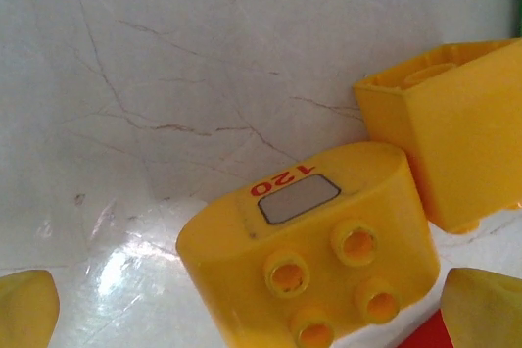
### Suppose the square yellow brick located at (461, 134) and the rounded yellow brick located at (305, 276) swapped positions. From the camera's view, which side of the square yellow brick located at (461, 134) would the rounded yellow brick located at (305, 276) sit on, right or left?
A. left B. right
B

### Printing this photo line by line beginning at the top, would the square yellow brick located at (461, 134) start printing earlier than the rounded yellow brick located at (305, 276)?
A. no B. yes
B

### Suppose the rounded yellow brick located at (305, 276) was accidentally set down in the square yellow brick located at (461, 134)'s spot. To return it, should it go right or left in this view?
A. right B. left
B

